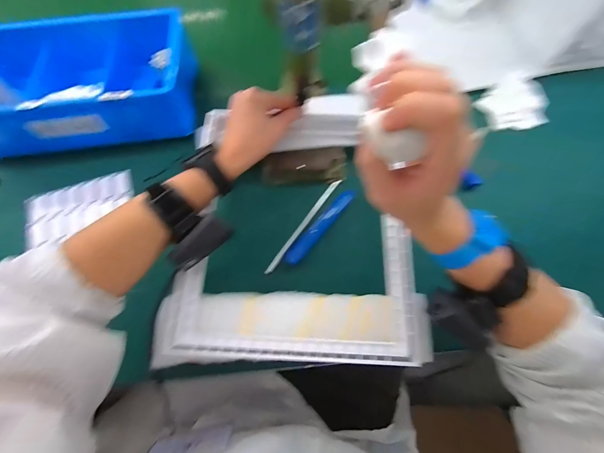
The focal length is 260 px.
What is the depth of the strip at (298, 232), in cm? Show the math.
Edge pixels: (337, 180), (265, 274)
True span parallel to the image plane ~ 17.6 cm
Apparent span = sqrt((337 - 265)**2 + (274 - 180)**2) = 118 px
Depth = focal length * true span / apparent span = 260 * 17.6 / 118 = 38.8 cm
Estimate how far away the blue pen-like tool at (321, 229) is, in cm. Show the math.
Edge pixels: (350, 190), (287, 264)
True span parallel to the image plane ~ 14.3 cm
Apparent span = sqrt((350 - 287)**2 + (264 - 190)**2) = 97 px
Depth = focal length * true span / apparent span = 260 * 14.3 / 97 = 38.3 cm
